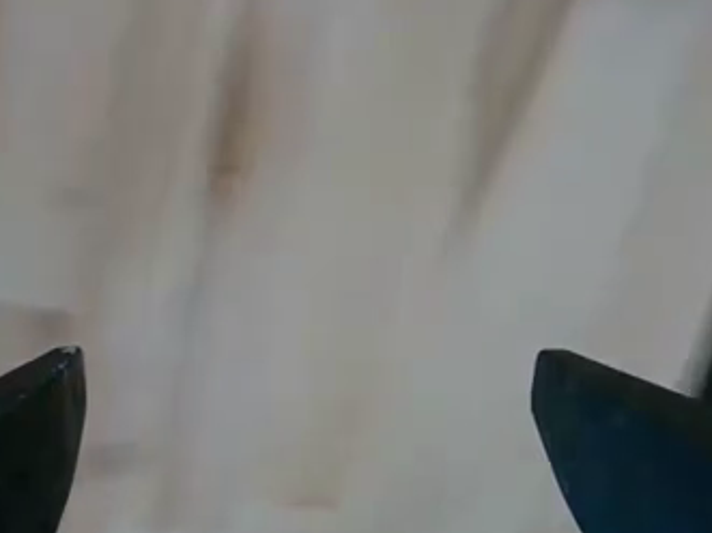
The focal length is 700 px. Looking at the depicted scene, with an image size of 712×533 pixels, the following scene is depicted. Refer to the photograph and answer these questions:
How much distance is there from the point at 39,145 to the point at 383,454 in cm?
20.1

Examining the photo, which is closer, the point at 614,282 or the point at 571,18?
the point at 571,18

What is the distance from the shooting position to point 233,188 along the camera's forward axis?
0.276 meters

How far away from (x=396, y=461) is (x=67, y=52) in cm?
22.5

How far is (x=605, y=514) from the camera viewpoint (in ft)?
0.308

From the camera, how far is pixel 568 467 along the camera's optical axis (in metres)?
0.101

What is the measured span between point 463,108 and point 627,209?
0.276 ft

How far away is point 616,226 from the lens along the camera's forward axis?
31.3cm

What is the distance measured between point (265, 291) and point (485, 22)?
13.6 centimetres

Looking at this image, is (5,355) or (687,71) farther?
(687,71)

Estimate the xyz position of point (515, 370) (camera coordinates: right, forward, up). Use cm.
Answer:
(6.9, 32.4, -4.6)

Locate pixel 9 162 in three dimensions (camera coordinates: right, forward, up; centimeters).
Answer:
(-13.5, 25.6, 4.1)

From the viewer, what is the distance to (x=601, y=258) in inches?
12.45

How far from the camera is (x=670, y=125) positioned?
0.305 meters

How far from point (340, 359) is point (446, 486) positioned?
8.4cm

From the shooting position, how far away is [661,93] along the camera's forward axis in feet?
0.985

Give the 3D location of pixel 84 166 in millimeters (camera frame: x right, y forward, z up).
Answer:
(-107, 262, 40)

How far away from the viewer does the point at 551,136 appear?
0.972 ft

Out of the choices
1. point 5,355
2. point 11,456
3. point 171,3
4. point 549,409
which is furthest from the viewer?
point 5,355

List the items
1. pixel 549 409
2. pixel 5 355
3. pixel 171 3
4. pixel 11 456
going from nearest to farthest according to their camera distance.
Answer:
pixel 11 456
pixel 549 409
pixel 171 3
pixel 5 355

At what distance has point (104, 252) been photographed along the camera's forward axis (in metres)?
0.273

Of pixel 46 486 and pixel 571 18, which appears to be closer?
pixel 46 486

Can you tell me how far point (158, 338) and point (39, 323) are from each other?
0.164ft
